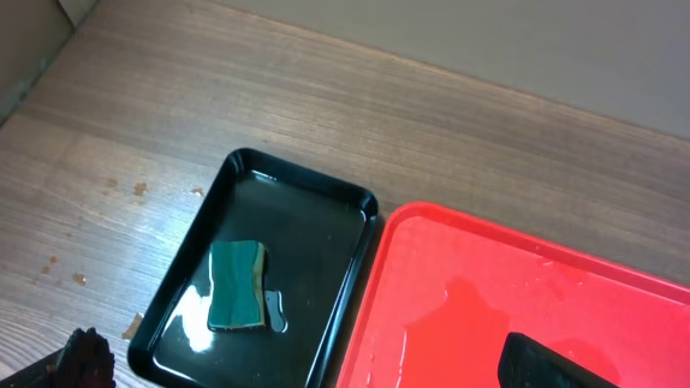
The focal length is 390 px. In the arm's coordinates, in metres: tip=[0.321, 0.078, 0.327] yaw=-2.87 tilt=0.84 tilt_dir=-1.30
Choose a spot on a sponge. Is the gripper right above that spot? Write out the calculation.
Sponge: at (237, 257)
Going straight down, the gripper lands at: (301, 371)
Offset right in the picture ≈ -0.071 m
Offset up in the picture ≈ 0.114 m
Picture right, in the arm's axes = (cos(yaw), sin(yaw)) = (cos(-2.87), sin(-2.87)) = (-0.963, -0.268)
Picture up, in the arm's axes = (-sin(yaw), cos(yaw)) = (0.268, -0.963)
Move = offset right × picture right + offset up × picture up = -0.071 × (-0.963, -0.268) + 0.114 × (0.268, -0.963) = (0.099, -0.091) m
New position = tip + move = (0.321, 0.078) + (0.099, -0.091) = (0.420, -0.013) m
Length of the move = √(0.099² + (-0.091)²) = 0.134 m
Lined up (within 0.02 m)? 0.134 ≥ 0.02, so no
